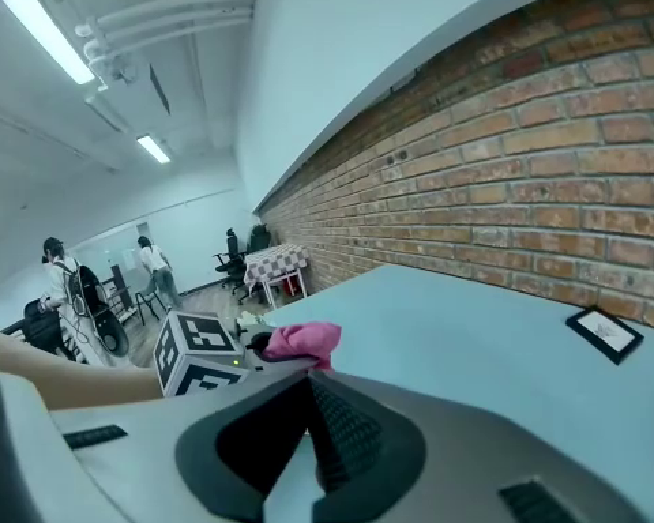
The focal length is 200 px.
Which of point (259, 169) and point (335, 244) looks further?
point (259, 169)

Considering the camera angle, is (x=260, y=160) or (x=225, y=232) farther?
(x=225, y=232)

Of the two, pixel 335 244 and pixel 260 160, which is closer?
pixel 335 244

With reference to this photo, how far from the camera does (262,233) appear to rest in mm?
3012

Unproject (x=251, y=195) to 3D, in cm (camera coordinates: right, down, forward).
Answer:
(-131.6, -116.4, 335.0)

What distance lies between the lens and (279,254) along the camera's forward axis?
1.922 metres

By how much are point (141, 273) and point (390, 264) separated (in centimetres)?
525.7

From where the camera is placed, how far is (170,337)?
15.5 centimetres

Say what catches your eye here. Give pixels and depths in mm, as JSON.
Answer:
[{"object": "cloth", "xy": [301, 343], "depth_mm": 258}]

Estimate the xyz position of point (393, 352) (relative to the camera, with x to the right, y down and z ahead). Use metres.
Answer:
(0.143, 0.194, 0.411)

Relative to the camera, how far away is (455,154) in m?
0.497

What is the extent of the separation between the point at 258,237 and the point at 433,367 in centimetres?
298.1

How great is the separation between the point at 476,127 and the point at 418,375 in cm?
59.9

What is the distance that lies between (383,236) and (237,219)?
13.115 ft

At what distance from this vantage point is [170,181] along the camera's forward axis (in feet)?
11.474

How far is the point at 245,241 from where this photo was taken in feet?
14.100

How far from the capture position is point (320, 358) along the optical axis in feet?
0.882

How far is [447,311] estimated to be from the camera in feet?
1.590
